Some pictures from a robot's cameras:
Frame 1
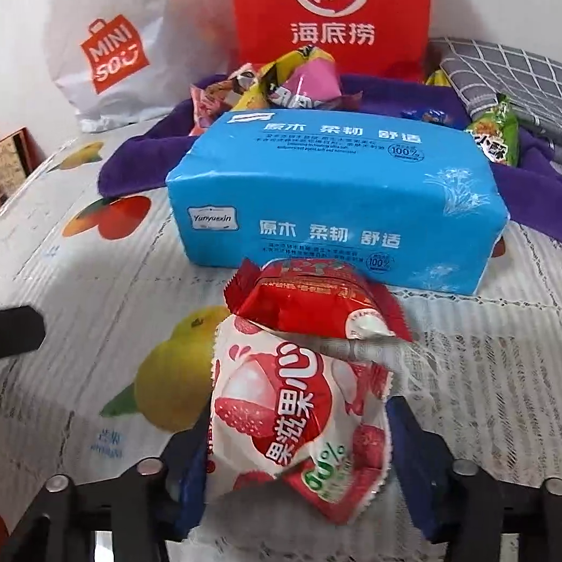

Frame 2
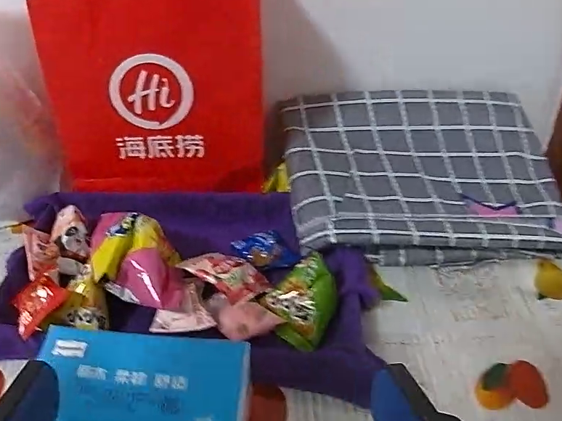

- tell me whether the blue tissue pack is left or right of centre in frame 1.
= right
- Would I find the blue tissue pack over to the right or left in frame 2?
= left
